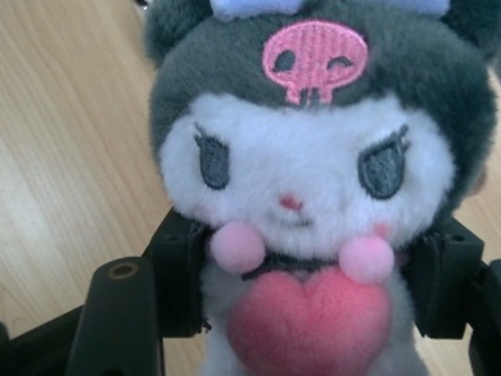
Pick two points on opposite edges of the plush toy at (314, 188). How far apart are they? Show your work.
True size ≈ 6.6 cm
Edge pixels: (166, 188), (470, 188)
Size in the image = 470 − 166 = 304 px
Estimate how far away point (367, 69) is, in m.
0.065
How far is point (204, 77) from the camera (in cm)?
7.0
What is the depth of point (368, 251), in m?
0.069
